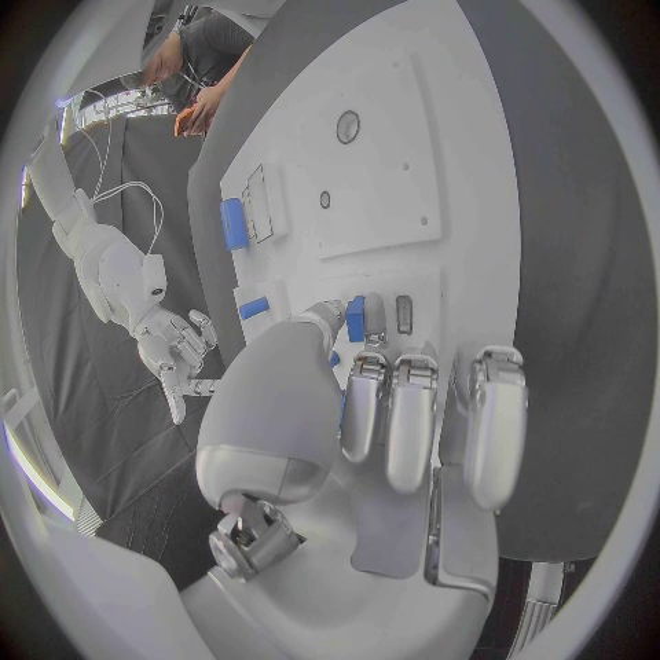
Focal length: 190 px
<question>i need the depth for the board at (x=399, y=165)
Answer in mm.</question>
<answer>99 mm</answer>
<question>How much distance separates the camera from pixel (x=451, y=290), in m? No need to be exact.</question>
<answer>0.11 m</answer>
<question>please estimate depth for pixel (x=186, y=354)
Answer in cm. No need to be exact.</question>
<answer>23 cm</answer>
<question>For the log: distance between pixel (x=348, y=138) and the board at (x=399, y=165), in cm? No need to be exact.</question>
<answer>5 cm</answer>
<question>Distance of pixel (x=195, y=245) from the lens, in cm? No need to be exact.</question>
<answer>54 cm</answer>
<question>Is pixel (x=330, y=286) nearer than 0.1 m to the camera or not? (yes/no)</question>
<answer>no</answer>
